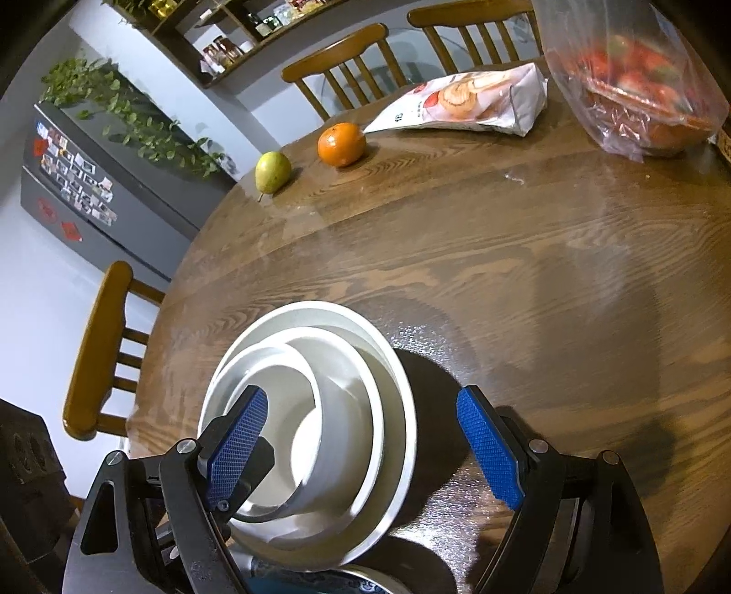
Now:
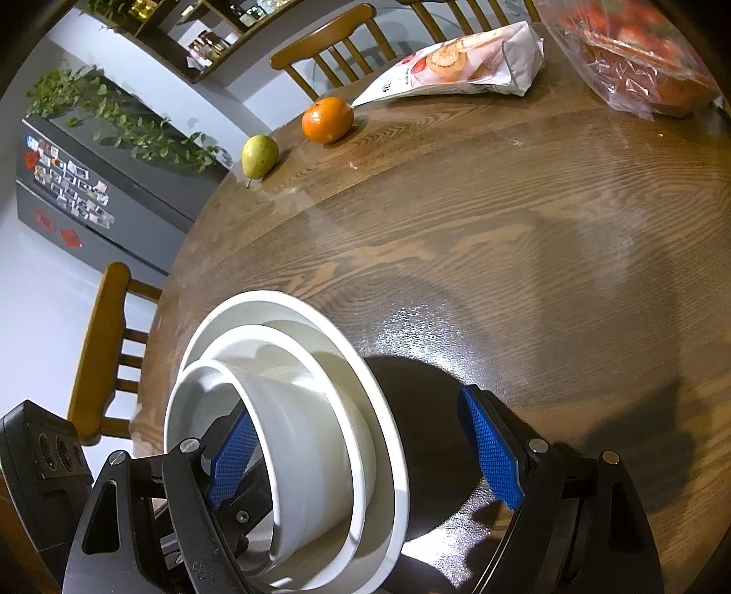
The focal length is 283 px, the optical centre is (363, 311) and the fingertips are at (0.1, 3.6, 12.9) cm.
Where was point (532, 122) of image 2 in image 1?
[530, 163]
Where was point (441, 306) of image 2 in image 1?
[442, 326]
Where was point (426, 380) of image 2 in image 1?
[428, 388]
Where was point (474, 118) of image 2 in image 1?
[479, 155]
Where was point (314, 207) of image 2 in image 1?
[327, 228]
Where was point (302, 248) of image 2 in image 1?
[315, 267]
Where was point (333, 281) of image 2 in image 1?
[346, 299]
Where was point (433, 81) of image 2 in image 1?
[443, 117]
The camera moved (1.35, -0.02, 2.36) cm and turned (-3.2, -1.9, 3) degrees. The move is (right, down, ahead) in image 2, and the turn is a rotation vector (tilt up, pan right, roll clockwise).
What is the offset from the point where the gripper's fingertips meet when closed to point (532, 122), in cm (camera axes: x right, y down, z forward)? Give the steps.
Match in image 1: (530, 163)
Lens distortion: too large to triangulate
Depth ≈ 15.1 cm
Right of the camera ≈ 13.0 cm
Down from the camera ≈ -14.6 cm
From the fingertips = (right, down, depth) - fingertips = (13.0, -14.6, 15.1) - (0.1, 3.6, 12.9) = (12.9, -18.2, 2.2) cm
Would the fingertips close on that exact spot? no
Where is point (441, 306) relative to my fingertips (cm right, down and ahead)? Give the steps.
Match in image 1: (442, 326)
Lens distortion: too large to triangulate
Depth ≈ 14.2 cm
Right of the camera = (x - centre x) * depth / focal length = (441 - 363) * 14.2 / 283 = 3.9 cm
Down from the camera = (y - centre y) * depth / focal length = (306 - 311) * 14.2 / 283 = -0.3 cm
From the fingertips = (right, down, depth) - fingertips = (3.9, -0.3, 14.2) - (0.1, 3.6, 12.9) = (3.8, -3.9, 1.3) cm
Would the fingertips close on that exact spot? no
